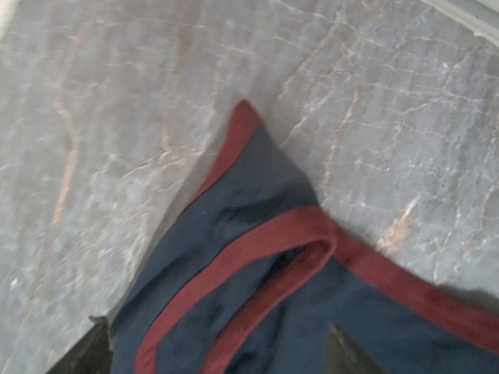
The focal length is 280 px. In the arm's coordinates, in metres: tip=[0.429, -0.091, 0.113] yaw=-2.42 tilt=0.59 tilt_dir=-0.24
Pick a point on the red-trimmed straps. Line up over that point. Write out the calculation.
Red-trimmed straps: at (267, 239)
Spot straight below the gripper: (268, 259)
Gap right in the image ≈ 0.003 m
Gap up in the image ≈ 0.016 m
Image right, in the arm's axes = (cos(yaw), sin(yaw)) = (cos(-2.42), sin(-2.42)) = (-0.751, -0.661)
Image up, in the arm's axes = (-sin(yaw), cos(yaw)) = (0.661, -0.751)
Move = gap right × image right + gap up × image up = 0.003 × (-0.751, -0.661) + 0.016 × (0.661, -0.751) = (0.008, -0.014) m
New position = tip + move = (0.429, -0.091) + (0.008, -0.014) = (0.437, -0.105) m
Distance to move = √(0.008² + (-0.014)²) = 0.016 m
Lined up to begin with (within 0.02 m)? 0.016 < 0.02, so yes
